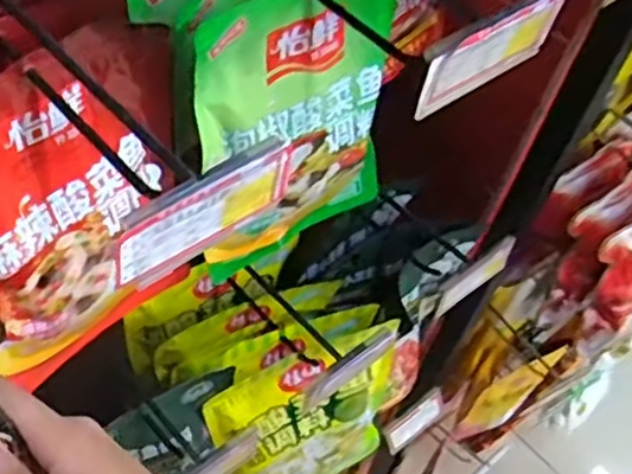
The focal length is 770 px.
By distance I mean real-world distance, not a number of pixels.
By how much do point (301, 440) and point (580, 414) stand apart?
0.970m

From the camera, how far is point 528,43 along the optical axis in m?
0.450

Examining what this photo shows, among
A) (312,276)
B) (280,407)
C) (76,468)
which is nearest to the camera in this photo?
(76,468)

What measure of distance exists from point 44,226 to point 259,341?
291 millimetres

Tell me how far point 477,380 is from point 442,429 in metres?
0.202

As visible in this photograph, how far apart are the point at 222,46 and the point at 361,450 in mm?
558

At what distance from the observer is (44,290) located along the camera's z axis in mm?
497

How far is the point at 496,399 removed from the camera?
1.073 meters

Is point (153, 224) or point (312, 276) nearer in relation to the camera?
point (153, 224)

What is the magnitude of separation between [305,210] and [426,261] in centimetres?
23.5

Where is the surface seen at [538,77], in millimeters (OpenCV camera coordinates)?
(210, -151, 783)

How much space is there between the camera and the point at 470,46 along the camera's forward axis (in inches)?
15.79

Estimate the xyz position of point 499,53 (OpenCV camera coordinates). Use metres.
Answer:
(0.095, -0.096, 0.432)

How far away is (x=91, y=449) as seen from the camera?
367 millimetres

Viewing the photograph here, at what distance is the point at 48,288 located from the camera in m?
0.499

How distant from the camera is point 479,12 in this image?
798 millimetres

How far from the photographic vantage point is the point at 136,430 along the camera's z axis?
2.165 ft

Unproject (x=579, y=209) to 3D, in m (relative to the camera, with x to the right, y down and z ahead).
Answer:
(0.286, -0.028, 0.895)

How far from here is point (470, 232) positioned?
33.80 inches

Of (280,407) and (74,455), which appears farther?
(280,407)

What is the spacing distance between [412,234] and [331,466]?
278 millimetres

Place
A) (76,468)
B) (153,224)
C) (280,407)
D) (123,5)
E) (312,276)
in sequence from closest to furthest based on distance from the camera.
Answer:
(153,224) < (76,468) < (123,5) < (280,407) < (312,276)
